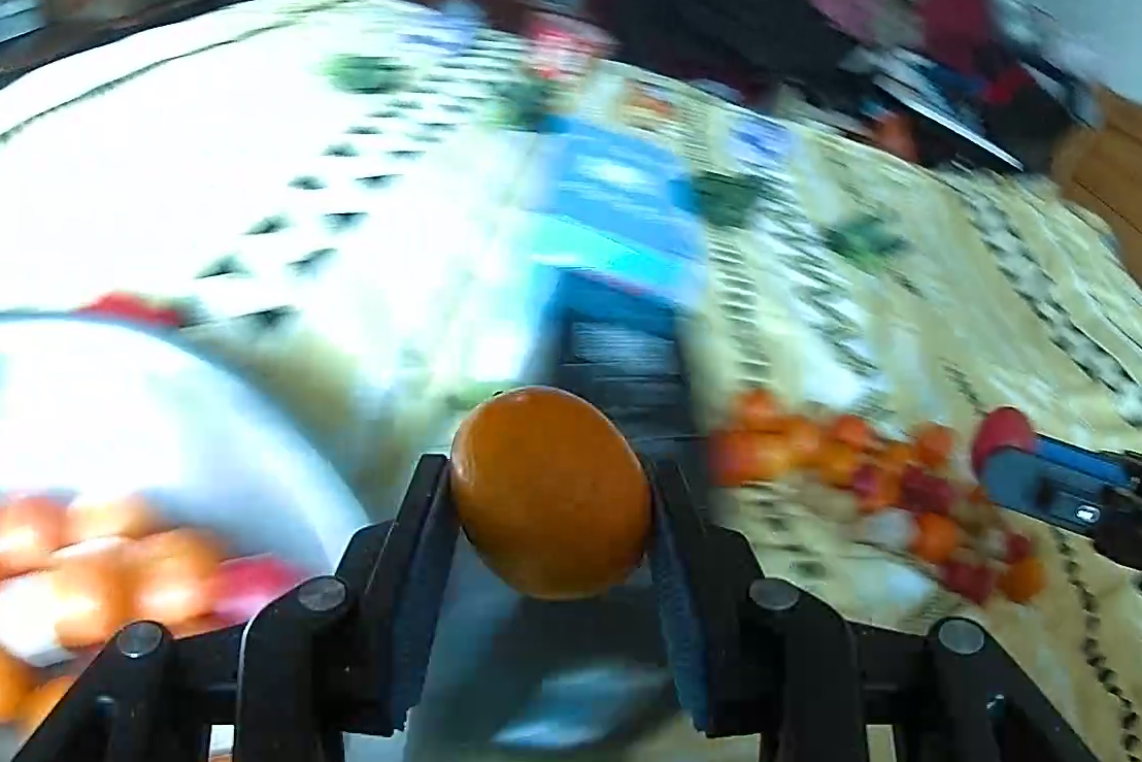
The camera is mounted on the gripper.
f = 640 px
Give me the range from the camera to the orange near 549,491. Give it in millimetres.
102 mm
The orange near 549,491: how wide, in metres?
0.033 m
